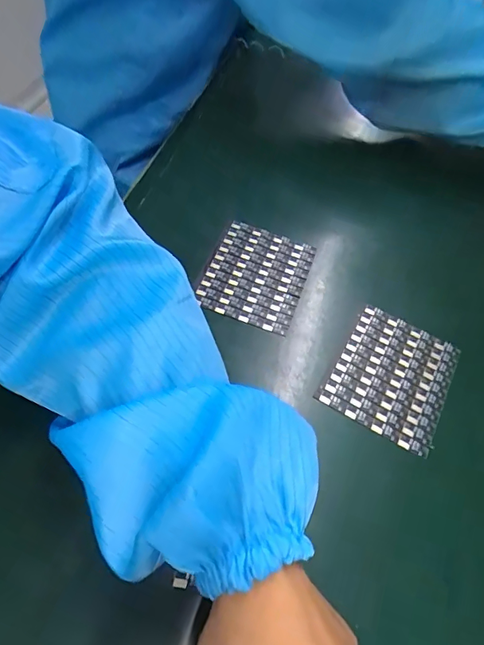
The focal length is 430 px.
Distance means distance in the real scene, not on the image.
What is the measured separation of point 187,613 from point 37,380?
0.152 m

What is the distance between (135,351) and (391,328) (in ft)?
0.680

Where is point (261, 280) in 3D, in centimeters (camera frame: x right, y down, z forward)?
(1.6, -3.5, 35.2)

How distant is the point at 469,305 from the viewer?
2.055 ft

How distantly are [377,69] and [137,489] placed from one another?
39.4 centimetres

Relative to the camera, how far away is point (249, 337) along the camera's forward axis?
326mm

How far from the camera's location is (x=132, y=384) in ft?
0.713

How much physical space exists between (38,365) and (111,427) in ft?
0.198

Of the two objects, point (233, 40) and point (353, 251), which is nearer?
point (233, 40)

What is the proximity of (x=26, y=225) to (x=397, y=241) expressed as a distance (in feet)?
1.645

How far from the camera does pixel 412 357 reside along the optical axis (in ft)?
1.065

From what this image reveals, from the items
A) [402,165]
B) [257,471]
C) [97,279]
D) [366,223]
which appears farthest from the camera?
[366,223]

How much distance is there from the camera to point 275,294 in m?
0.345

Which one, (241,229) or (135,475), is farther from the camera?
(241,229)

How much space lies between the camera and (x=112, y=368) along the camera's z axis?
0.221m

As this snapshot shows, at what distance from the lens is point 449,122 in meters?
0.396

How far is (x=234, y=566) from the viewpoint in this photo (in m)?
0.171

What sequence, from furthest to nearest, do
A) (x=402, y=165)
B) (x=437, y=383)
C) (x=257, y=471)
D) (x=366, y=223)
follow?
1. (x=366, y=223)
2. (x=402, y=165)
3. (x=437, y=383)
4. (x=257, y=471)

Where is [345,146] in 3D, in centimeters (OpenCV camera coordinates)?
(12.0, -20.5, 49.7)

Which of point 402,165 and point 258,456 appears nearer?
point 258,456

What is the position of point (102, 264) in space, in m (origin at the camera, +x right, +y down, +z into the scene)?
(-0.079, -0.033, 0.242)

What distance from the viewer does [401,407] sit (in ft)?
0.993

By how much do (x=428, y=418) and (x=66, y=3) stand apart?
0.606 m
